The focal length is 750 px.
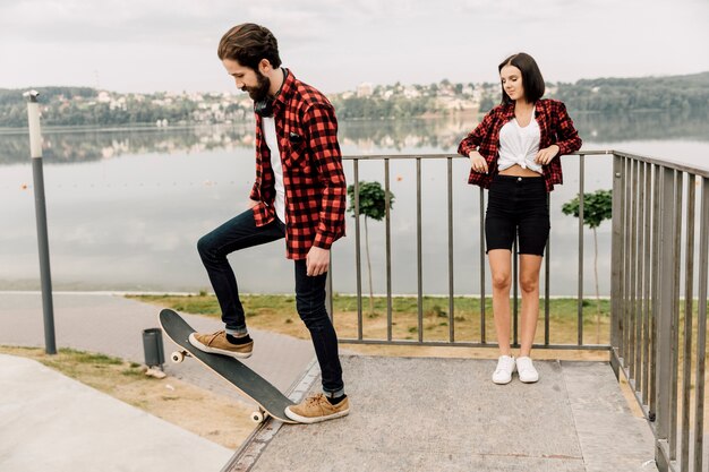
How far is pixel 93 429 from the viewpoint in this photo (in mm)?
5562

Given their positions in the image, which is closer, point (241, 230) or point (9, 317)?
point (241, 230)

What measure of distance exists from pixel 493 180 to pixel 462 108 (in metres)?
14.2

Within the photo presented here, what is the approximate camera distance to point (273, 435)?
9.11 ft

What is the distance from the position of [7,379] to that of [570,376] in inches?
209

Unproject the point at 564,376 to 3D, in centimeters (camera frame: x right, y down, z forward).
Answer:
(93, 62, 331)

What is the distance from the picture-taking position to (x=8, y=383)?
659 cm

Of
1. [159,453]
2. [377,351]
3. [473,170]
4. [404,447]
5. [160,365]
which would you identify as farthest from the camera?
[377,351]

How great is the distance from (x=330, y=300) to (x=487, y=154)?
1.16 meters

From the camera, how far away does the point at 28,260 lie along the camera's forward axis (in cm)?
2503

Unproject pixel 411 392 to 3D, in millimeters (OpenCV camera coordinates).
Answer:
(243, 664, 3188)

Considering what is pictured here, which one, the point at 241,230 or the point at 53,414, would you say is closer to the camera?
the point at 241,230

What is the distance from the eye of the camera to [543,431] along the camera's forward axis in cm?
274

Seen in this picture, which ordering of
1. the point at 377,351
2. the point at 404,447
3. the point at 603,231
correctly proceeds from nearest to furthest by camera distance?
1. the point at 404,447
2. the point at 377,351
3. the point at 603,231

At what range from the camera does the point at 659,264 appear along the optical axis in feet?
7.99

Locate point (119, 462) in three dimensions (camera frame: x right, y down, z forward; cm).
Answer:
(-160, 154, 511)

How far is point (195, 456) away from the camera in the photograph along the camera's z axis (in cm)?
536

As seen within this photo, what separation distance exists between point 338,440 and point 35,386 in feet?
15.6

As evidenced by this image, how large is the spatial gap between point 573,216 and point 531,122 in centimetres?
979

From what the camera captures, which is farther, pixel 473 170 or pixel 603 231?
pixel 603 231

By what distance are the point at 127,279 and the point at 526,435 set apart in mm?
19206

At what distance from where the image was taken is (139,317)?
12250 mm

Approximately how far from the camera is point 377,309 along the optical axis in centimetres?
1582
